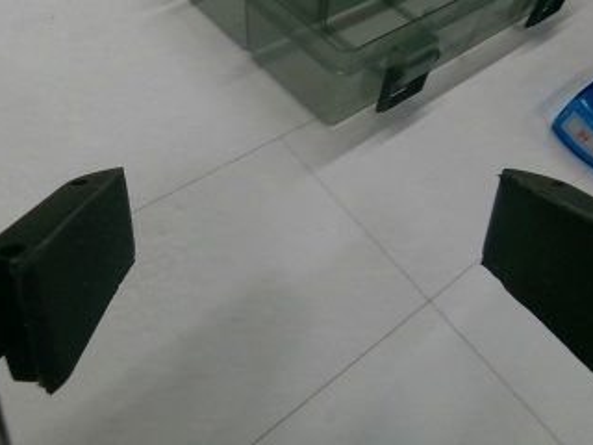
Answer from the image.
What is the distance between the camera and the spot at (332, 293)?
[A] 9.5 cm [B] 14.4 cm
-> B
In this image, is the spot at (184, 49) over 11 cm away from the camera?
[A] No [B] Yes
-> B
Say the depth of the spot at (475, 260).
[A] 15.6 cm [B] 9.0 cm
-> A
Estimate the camera's range to the spot at (139, 286).
[A] 3.4 cm [B] 6.9 cm [C] 13.9 cm [D] 28.3 cm
-> C
Range to the spot at (340, 412)?
[A] 7.6 cm [B] 4.6 cm [C] 12.5 cm [D] 20.7 cm
-> C
need distance the spot at (332, 293) to the spot at (221, 343)
[A] 4.2 cm [B] 8.6 cm [C] 17.4 cm [D] 35.4 cm
-> A
What distance is the spot at (221, 343) from the camera at?
[A] 33.2 cm [B] 20.9 cm [C] 13.2 cm
-> C
Tell me the distance between the camera and the spot at (406, 377).
[A] 13.3 cm [B] 23.3 cm [C] 7.6 cm
-> A
